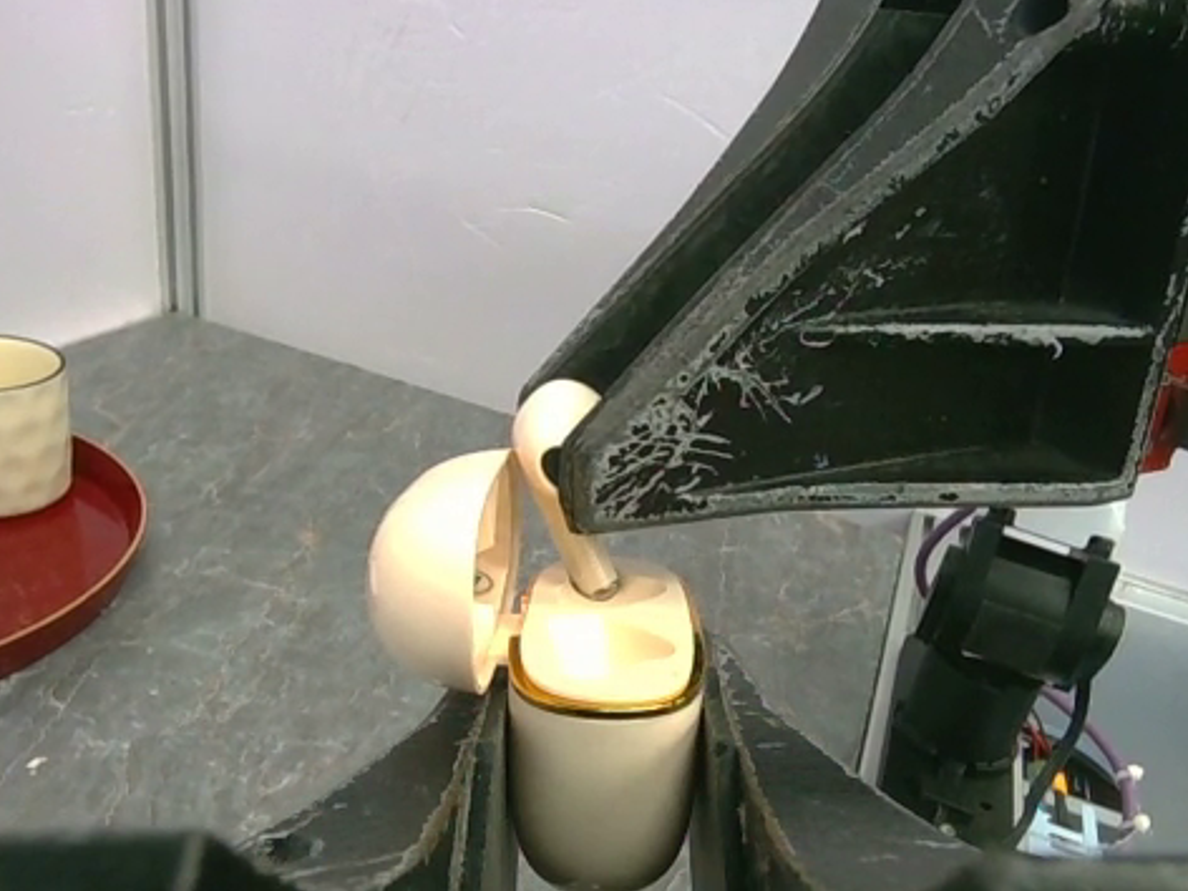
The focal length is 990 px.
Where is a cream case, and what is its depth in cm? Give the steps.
Pixel: (600, 648)
Edge pixels: (460, 458), (657, 878)
Size in the image = sqrt((657 - 460)^2 + (878 - 458)^2) = 464 px
True size: about 5.4 cm
Depth = focal length * true size / size in the image = 990 * 5.4 / 464 = 11.5 cm
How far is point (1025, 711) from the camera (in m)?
0.518
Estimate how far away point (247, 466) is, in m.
0.702
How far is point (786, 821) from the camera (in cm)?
8.2
